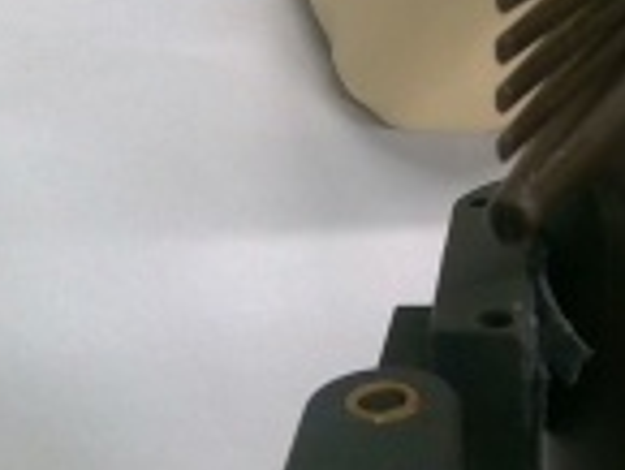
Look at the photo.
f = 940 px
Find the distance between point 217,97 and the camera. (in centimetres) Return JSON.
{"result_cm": 23.1}

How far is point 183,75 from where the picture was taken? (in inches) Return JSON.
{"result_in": 9.0}

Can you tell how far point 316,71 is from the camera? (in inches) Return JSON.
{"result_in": 9.9}

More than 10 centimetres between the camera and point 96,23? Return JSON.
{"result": true}

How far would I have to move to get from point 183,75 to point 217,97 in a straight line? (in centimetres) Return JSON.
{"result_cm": 0.9}

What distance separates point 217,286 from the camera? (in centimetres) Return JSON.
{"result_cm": 20.6}

